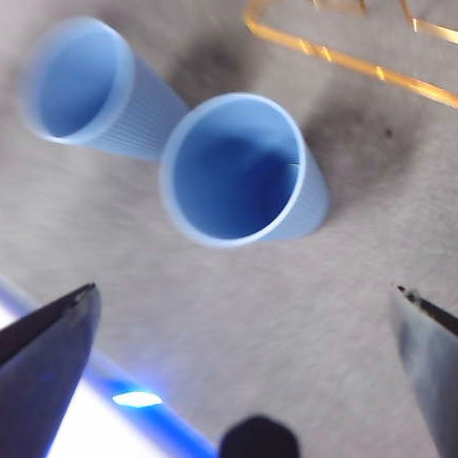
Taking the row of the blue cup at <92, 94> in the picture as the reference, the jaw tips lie below it.
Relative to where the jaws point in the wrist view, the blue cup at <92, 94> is 0.9 inches up.
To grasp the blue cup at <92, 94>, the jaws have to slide left.
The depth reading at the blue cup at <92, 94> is 13.9 inches.
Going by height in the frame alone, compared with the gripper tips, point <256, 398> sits lower.
